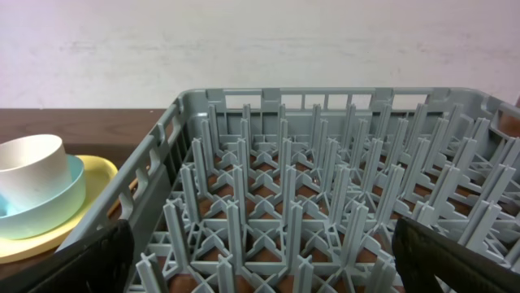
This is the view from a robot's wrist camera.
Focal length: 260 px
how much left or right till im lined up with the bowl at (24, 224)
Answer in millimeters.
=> 249 mm left
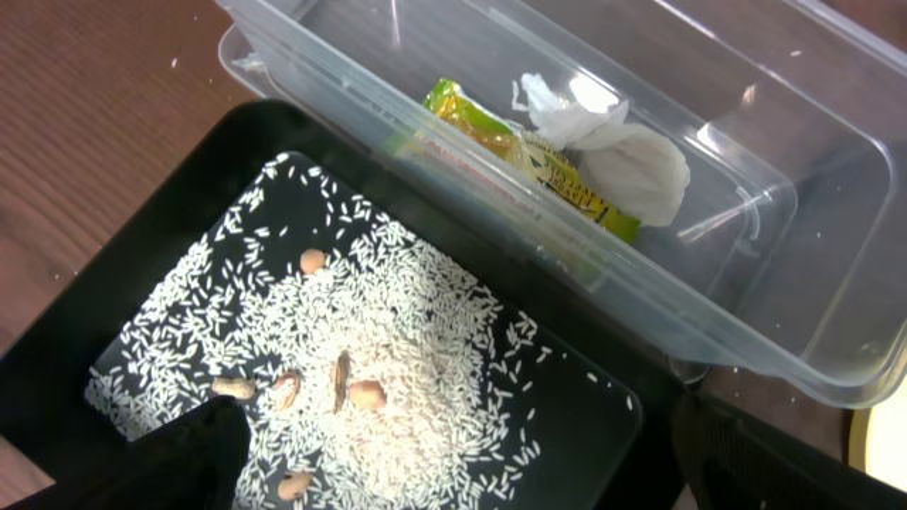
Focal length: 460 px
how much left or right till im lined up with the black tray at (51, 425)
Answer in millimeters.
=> 190 mm left
